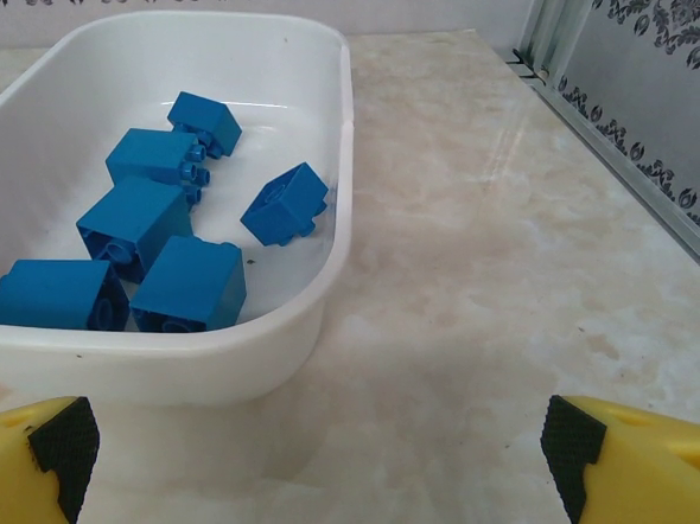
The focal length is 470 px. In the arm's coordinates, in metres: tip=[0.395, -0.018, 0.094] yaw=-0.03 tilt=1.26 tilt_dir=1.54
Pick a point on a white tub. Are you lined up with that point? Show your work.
White tub: at (179, 352)
Where the gripper would land if lowered straight down: below the picture
Gap right in the picture: about -0.039 m
Gap up in the picture: about 0.029 m
Picture right, in the arm's axes = (cos(yaw), sin(yaw)) = (cos(-0.03), sin(-0.03)) = (1.000, -0.030)
Picture up, in the arm's axes = (-sin(yaw), cos(yaw)) = (0.030, 1.000)
Move = gap right * picture right + gap up * picture up = -0.039 * (1.000, -0.030) + 0.029 * (0.030, 1.000) = (-0.038, 0.030) m
Goal = tip + move = (0.395, -0.018) + (-0.038, 0.030) = (0.357, 0.012) m
Distance to move = sqrt((-0.038)^2 + 0.030^2) = 0.048 m
Lined up (within 0.02 m)? 0.048 >= 0.02, so no
